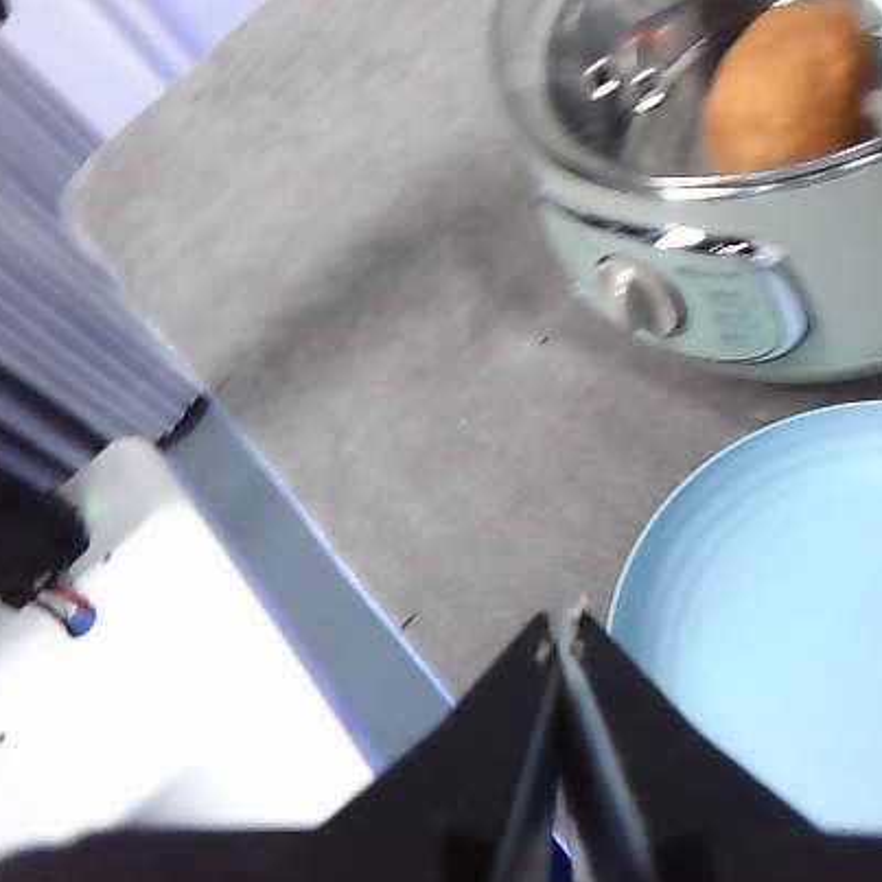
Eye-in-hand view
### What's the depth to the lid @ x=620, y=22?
446 millimetres.

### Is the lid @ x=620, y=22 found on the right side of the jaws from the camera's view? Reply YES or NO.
YES.

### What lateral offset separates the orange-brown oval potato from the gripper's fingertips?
88 millimetres right.

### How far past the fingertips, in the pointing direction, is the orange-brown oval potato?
293 millimetres.

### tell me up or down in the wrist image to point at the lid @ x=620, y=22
Up.

